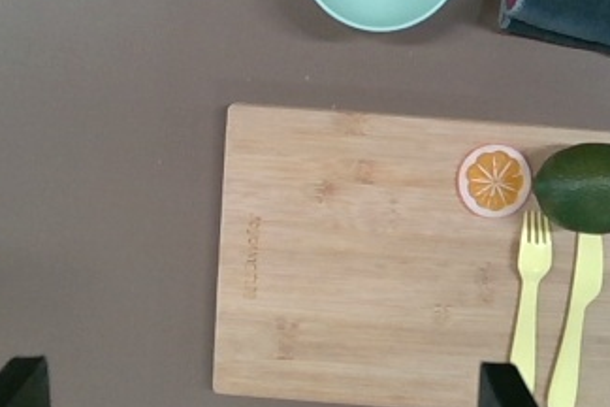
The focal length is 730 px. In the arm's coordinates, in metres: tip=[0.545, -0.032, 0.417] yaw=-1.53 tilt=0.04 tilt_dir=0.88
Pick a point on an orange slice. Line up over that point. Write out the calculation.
Orange slice: at (492, 176)
Where the gripper would land: (314, 142)
Offset right in the image ≈ 0.138 m
Offset up in the image ≈ -0.028 m
Image right, in the arm's axes = (cos(yaw), sin(yaw)) = (cos(-1.53), sin(-1.53)) = (0.041, -0.999)
Image up, in the arm's axes = (-sin(yaw), cos(yaw)) = (0.999, 0.041)
Move = offset right * image right + offset up * image up = 0.138 * (0.041, -0.999) + (-0.028) * (0.999, 0.041) = (-0.022, -0.139) m
Target = tip + move = (0.545, -0.032) + (-0.022, -0.139) = (0.523, -0.171) m
Length of the move = sqrt((-0.022)^2 + (-0.139)^2) = 0.141 m
Lined up before moving (within 0.02 m)? 0.141 >= 0.02, so no
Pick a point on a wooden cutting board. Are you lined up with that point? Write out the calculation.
Wooden cutting board: at (366, 291)
Where the gripper would land: (314, 142)
Offset right in the image ≈ 0.040 m
Offset up in the image ≈ -0.121 m
Image right, in the arm's axes = (cos(yaw), sin(yaw)) = (cos(-1.53), sin(-1.53)) = (0.041, -0.999)
Image up, in the arm's axes = (-sin(yaw), cos(yaw)) = (0.999, 0.041)
Move = offset right * image right + offset up * image up = 0.040 * (0.041, -0.999) + (-0.121) * (0.999, 0.041) = (-0.119, -0.045) m
Target = tip + move = (0.545, -0.032) + (-0.119, -0.045) = (0.426, -0.077) m
Length of the move = sqrt((-0.119)^2 + (-0.045)^2) = 0.127 m
Lined up (within 0.02 m)? 0.127 >= 0.02, so no
